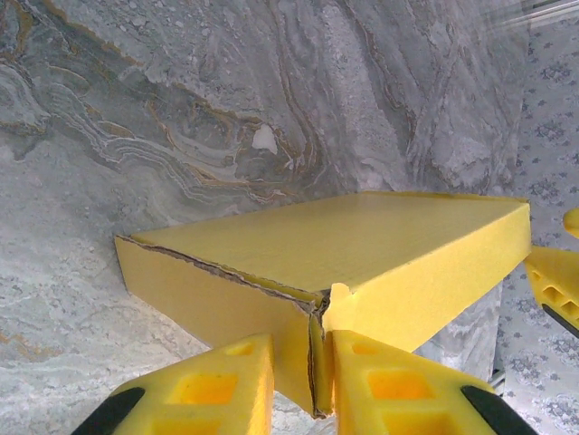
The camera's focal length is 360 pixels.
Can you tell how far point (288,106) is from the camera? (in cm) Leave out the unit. 25.0
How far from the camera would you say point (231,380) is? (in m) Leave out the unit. 0.070
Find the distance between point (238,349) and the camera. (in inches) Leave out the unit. 3.1
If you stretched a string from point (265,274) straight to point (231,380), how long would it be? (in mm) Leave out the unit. 42
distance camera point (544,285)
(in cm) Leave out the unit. 22.6
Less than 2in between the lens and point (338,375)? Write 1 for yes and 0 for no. 0
